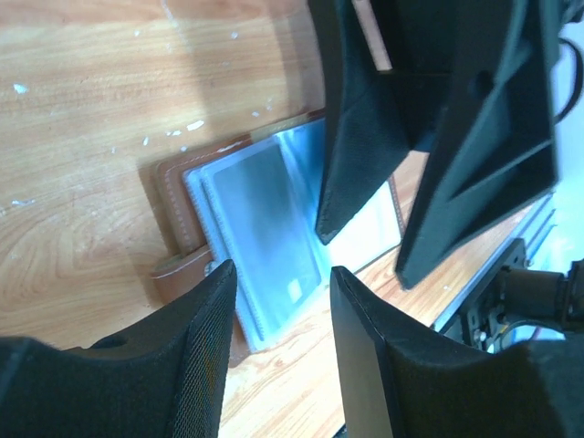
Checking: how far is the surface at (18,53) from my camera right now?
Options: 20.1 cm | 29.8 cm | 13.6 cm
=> 13.6 cm
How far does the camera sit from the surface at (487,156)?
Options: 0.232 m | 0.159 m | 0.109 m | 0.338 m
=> 0.159 m
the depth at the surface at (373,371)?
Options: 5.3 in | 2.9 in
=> 2.9 in
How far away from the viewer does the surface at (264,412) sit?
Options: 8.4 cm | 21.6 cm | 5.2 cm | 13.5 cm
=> 21.6 cm
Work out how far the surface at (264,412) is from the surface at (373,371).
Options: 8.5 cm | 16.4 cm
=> 16.4 cm
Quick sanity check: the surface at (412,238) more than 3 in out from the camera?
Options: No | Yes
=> Yes
